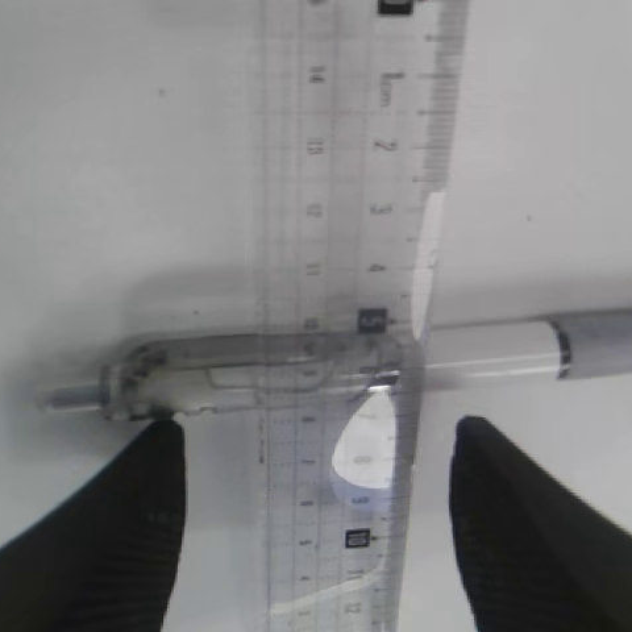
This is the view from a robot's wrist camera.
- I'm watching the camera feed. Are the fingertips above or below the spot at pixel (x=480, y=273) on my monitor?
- In the picture, the fingertips are below the spot at pixel (x=480, y=273).
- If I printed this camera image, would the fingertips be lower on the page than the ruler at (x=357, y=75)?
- Yes.
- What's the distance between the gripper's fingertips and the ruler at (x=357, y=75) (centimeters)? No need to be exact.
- It's 7 cm.
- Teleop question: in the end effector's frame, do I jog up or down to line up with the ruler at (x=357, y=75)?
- You'd move up.
